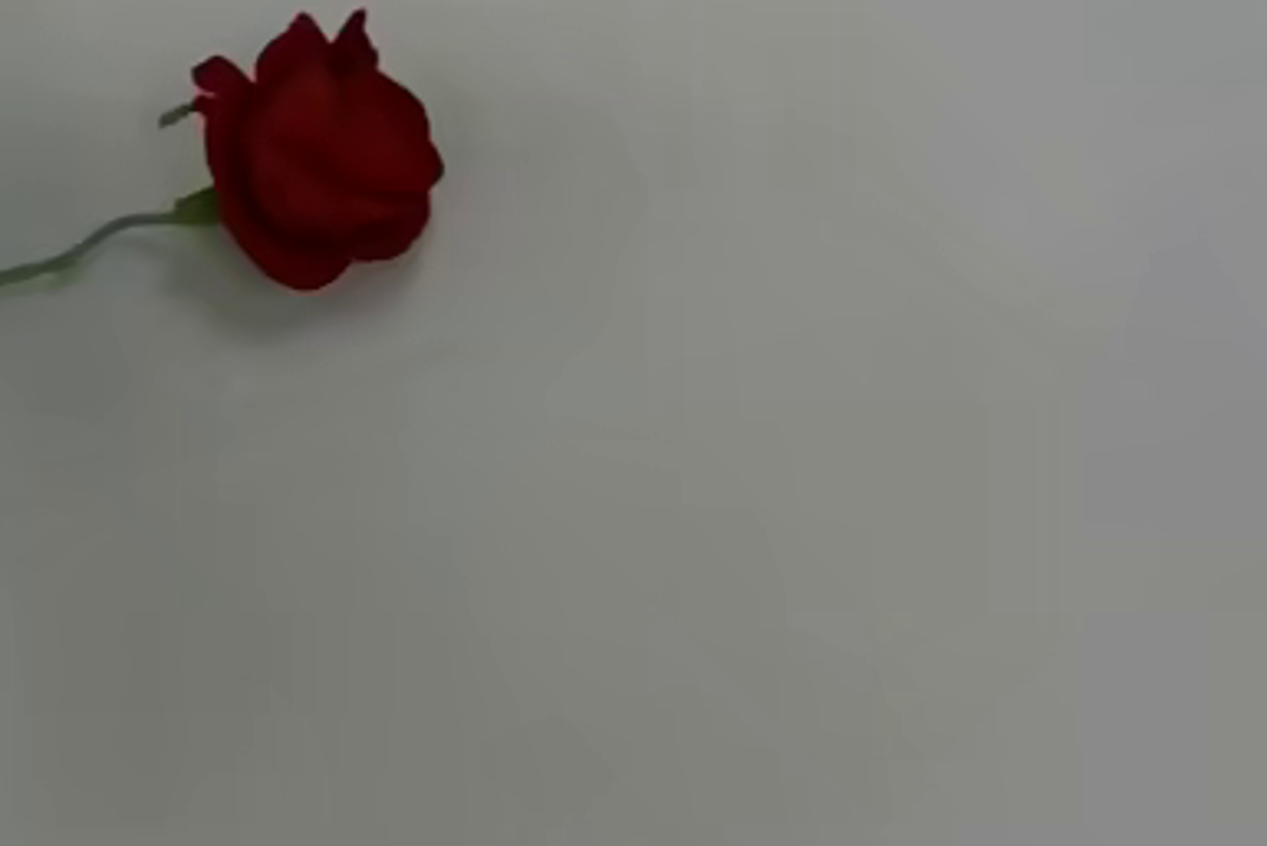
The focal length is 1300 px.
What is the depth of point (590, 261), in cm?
48.2
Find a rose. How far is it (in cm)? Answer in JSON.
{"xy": [314, 162], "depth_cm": 44.0}
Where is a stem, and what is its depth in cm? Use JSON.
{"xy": [129, 222], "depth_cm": 49.7}
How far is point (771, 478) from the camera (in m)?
0.439
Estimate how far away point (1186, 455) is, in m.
0.438
